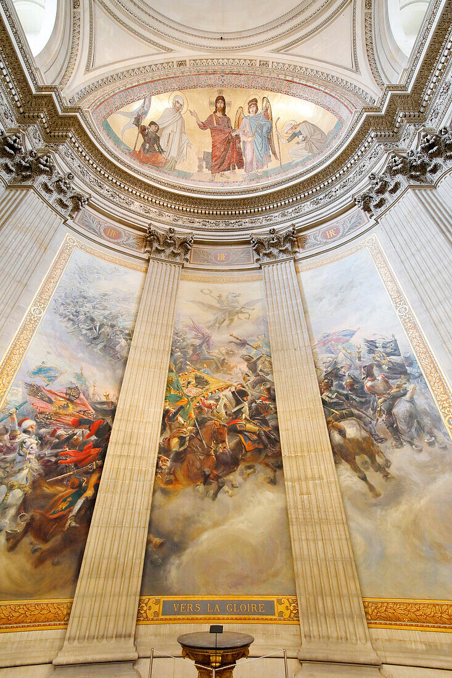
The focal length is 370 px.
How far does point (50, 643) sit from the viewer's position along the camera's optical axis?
17.8 feet

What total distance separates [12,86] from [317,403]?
1001cm

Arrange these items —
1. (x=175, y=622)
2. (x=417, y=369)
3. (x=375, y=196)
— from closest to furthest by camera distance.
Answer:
(x=175, y=622)
(x=417, y=369)
(x=375, y=196)

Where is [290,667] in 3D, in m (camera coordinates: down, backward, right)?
(4.90, -5.50, 0.96)

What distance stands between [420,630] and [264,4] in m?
17.5

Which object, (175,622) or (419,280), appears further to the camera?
(419,280)

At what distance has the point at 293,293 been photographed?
32.7 ft

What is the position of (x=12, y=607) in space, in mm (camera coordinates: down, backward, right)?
(4022, -5516, -3205)

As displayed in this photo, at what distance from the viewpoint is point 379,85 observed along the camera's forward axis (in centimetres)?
1072

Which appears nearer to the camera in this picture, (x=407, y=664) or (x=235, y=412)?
(x=407, y=664)

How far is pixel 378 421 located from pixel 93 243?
8.35 metres

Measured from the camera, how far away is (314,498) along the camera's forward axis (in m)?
6.75

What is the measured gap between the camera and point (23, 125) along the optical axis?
9008 mm

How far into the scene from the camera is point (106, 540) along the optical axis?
20.7 ft

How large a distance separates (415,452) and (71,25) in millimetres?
14423

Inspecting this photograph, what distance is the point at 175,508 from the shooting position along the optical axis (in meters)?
7.00

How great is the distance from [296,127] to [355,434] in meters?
11.3

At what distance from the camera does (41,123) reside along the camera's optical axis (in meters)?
9.45

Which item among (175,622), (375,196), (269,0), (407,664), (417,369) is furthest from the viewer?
(269,0)

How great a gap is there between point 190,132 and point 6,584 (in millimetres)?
14318

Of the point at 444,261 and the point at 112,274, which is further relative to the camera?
the point at 112,274

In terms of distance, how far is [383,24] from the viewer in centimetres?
1075

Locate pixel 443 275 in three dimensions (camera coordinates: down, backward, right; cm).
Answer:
(-126, -726, 429)
